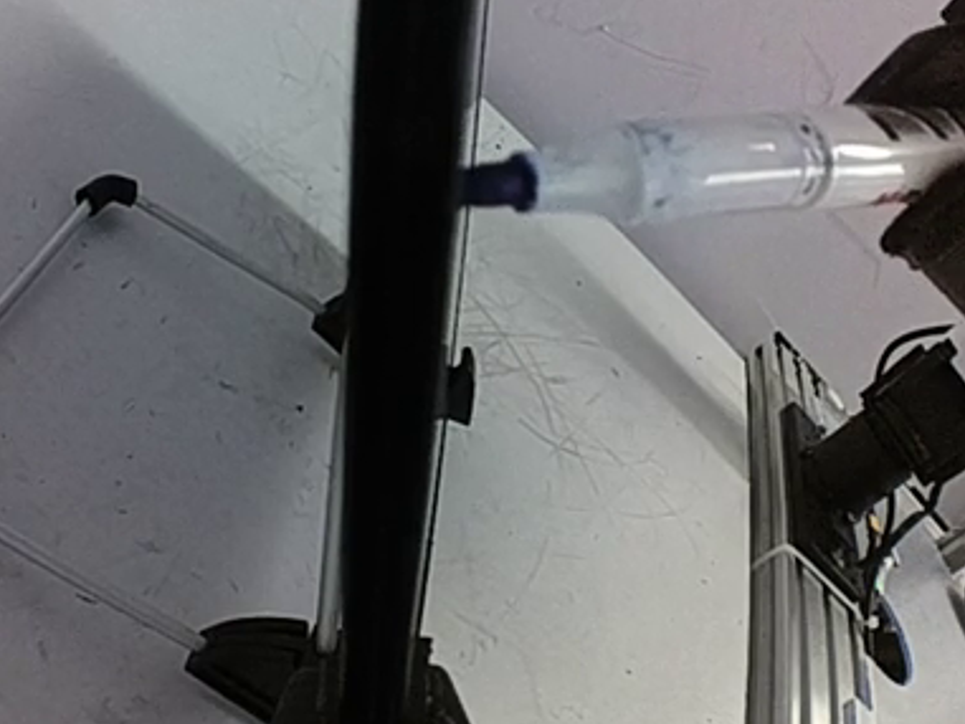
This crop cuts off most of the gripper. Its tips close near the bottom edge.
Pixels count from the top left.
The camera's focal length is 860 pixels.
Camera frame vertical offset sign from the gripper axis for the marker at x=702, y=163 ... Up.
L/R offset from the fingertips to the marker at x=702, y=163 ... Right 2.7 centimeters.
fingertip-to-whiteboard at x=411, y=173 distance ... 7.3 centimeters.
